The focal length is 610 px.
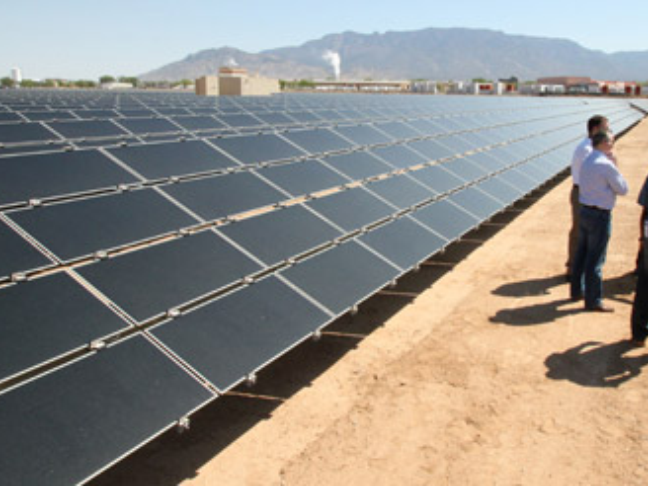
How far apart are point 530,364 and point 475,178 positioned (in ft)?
24.6

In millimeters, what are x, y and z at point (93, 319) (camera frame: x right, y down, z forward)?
(-1825, 611, 5107)

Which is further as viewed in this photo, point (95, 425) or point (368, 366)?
point (368, 366)

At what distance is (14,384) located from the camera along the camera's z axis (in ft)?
14.2

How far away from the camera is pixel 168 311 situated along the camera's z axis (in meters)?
5.59

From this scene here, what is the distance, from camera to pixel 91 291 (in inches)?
211

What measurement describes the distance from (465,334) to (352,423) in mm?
2573

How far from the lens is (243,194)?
8.52 m

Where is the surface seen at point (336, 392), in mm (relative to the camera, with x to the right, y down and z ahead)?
(152, 1618, 6630)

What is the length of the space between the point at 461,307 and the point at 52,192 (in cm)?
558

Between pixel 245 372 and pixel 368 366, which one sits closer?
pixel 245 372

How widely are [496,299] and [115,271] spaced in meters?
5.77

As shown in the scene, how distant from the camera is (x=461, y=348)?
7.55 meters

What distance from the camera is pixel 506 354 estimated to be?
24.1 ft

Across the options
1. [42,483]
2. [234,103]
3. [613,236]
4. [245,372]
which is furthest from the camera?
[234,103]

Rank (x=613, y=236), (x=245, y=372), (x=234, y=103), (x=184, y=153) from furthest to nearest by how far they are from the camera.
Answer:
(x=234, y=103), (x=613, y=236), (x=184, y=153), (x=245, y=372)

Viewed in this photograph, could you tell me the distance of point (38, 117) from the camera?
19710mm

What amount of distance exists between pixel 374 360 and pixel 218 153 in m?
4.69

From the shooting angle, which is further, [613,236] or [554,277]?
[613,236]

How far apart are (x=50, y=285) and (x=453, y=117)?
2097cm

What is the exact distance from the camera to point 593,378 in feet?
21.9

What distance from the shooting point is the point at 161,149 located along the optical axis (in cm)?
958

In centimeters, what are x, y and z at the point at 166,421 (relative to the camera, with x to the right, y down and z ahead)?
(-114, 132, 465)
